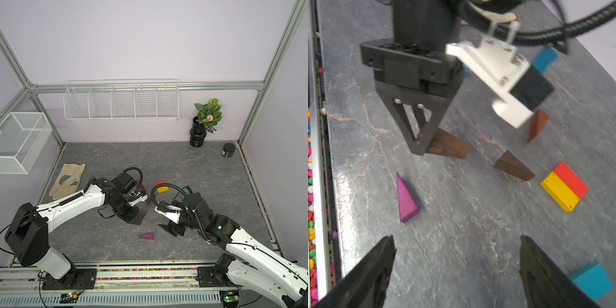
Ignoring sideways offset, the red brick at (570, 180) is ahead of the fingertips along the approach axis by 19.1 cm.
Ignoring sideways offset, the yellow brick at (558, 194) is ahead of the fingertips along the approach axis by 16.7 cm.
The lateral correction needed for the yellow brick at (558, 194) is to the right.
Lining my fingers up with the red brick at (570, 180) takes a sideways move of 20.6 cm to the right.
